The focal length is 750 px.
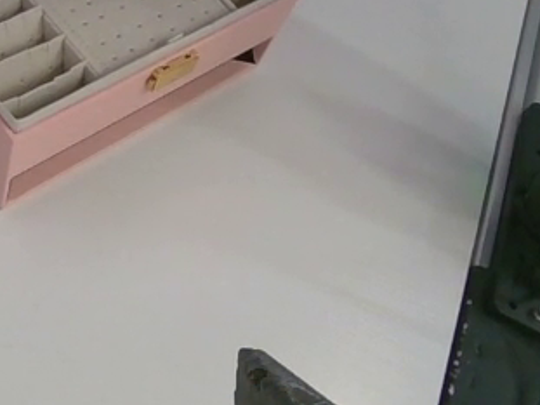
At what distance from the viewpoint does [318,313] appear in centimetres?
48.9

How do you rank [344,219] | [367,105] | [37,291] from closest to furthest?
[37,291] < [344,219] < [367,105]

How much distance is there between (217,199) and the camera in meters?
0.500

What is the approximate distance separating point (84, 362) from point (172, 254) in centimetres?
9.2

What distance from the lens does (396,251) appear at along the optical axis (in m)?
0.538

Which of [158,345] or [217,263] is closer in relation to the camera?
[158,345]

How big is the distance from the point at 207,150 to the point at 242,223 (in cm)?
5.8

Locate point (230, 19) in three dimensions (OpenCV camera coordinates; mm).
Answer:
(-26, -109, 468)

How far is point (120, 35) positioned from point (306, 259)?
18.7 cm

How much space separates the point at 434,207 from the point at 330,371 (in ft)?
0.521

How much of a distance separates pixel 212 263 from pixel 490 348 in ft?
0.636

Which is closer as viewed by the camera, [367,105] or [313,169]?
[313,169]

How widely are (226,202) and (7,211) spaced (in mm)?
145

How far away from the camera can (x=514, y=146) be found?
0.624 meters

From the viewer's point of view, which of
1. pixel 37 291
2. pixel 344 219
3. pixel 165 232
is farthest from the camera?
pixel 344 219

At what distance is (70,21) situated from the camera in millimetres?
427

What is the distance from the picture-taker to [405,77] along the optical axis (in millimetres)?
624

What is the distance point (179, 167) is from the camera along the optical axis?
500mm

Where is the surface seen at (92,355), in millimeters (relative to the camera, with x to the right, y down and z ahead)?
(-101, 87, 414)

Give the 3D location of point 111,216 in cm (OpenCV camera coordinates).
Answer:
(-9.9, 0.8, 46.3)

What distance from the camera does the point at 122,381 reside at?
1.356 ft

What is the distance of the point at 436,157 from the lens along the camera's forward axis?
1.953 feet

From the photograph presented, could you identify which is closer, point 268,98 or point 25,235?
point 25,235
